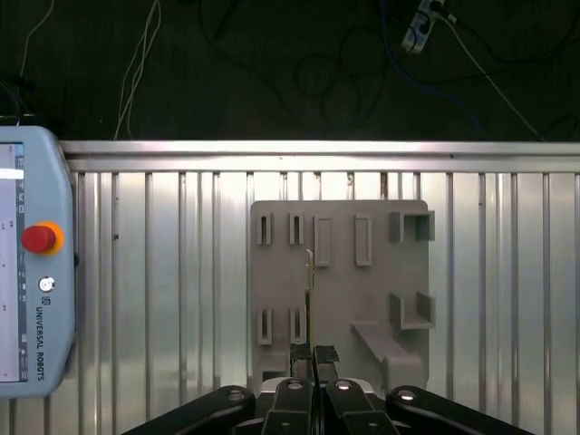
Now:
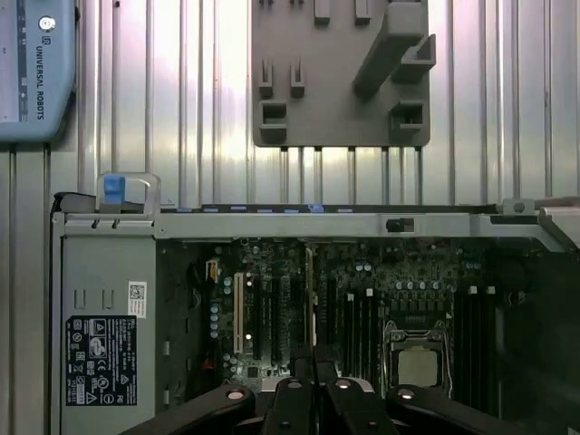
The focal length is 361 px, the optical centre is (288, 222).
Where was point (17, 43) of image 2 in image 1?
[17, 299]
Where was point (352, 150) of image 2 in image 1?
hidden
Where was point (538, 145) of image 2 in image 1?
[536, 378]
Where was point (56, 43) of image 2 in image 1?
[56, 302]
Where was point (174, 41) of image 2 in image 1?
[173, 278]
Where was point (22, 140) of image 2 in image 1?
[22, 396]
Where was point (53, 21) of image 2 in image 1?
[52, 282]
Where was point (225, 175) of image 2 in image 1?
hidden
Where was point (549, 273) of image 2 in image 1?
out of view
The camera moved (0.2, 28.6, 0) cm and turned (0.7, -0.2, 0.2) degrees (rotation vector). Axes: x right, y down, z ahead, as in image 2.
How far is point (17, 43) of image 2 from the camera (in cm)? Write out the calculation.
In image 1: (17, 299)
Lens distortion: small
With the camera's turn undone = (17, 299) rotated by (-0.7, 0.2, -0.2) degrees = (19, 304)
Disparity in y = 304 - 43 = 261 px
Pixels from centre = 304 - 222 = 82 px
Depth = (focal length · move down - pixels from centre · move ahead) / disparity = (361 · 28.6 - 82 · 0) / 261 = (10324.6 - 0) / 261 = 10324.6 / 261 = 39.6 cm
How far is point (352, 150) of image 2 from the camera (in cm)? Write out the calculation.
In image 1: hidden, so can't triangulate
Estimated depth ≈ 42.4 cm
